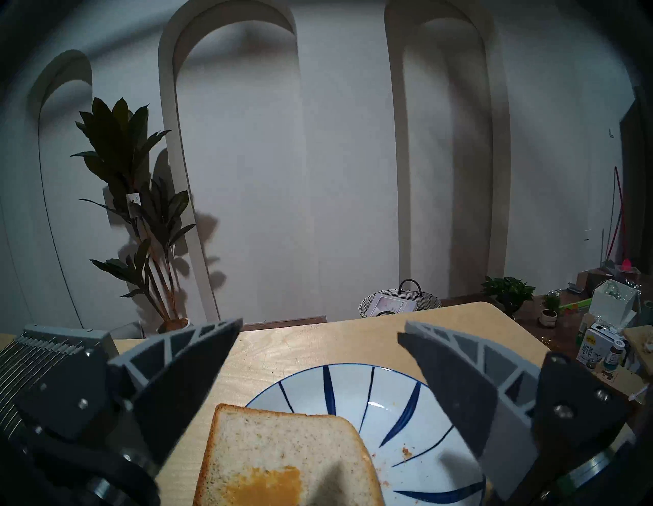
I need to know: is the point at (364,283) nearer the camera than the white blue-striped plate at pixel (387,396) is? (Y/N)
N.
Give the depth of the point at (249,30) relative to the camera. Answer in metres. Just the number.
1.29
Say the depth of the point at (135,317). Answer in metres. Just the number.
1.74
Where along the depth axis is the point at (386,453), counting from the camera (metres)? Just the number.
0.19
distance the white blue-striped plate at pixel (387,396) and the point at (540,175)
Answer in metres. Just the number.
1.99
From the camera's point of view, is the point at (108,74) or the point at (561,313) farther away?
point at (561,313)
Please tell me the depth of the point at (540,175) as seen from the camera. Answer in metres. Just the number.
1.45
